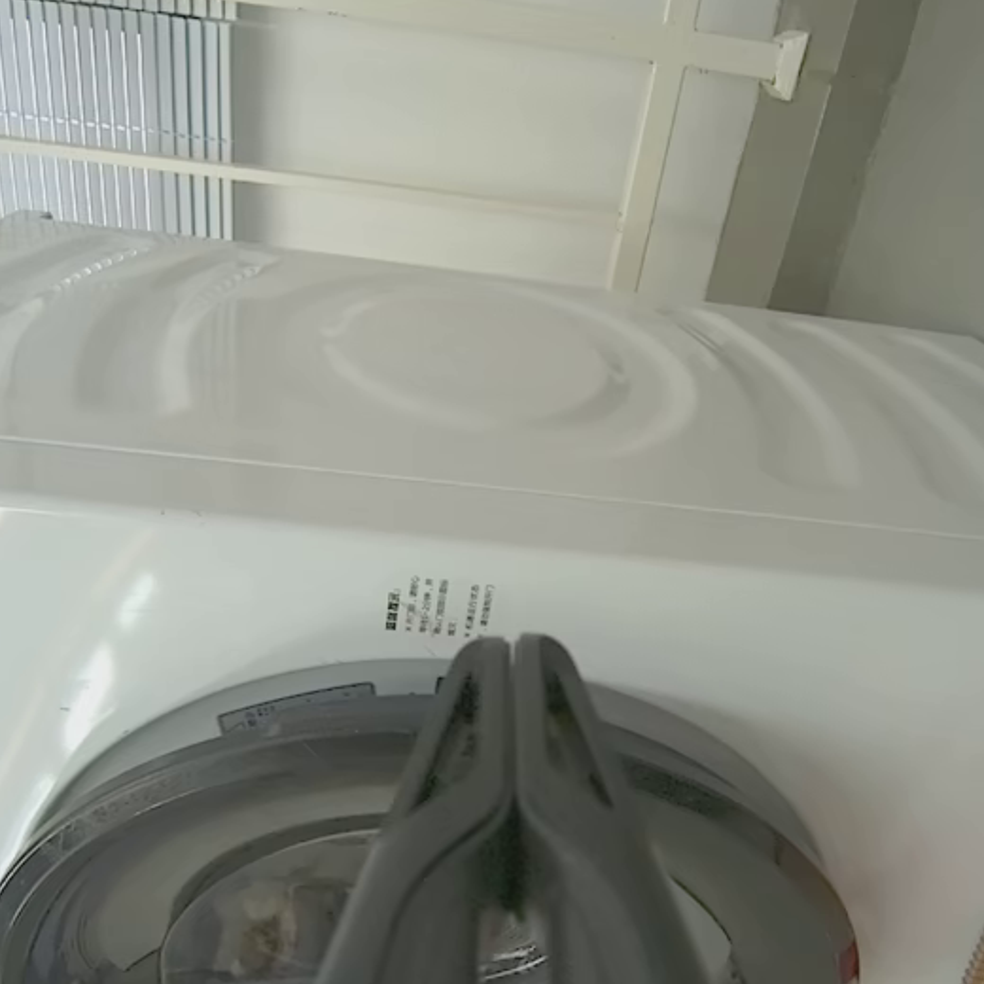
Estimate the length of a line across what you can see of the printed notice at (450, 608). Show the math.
Real size: about 4.8 cm
Opposite edges: (385, 602), (494, 612)
Apparent size = sqrt((494 - 385)^2 + (612 - 602)^2) = 109 px
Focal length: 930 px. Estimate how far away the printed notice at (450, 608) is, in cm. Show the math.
Distance from the camera = focal length * real size / apparent size = 930 * 4.8 / 109 = 41.0 cm
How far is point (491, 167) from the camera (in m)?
1.191
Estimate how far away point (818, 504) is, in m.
0.454
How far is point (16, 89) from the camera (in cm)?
114.4
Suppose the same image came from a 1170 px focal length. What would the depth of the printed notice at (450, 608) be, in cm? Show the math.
Distance from the camera = focal length * real size / apparent size = 1170 * 4.8 / 109 = 51.5 cm
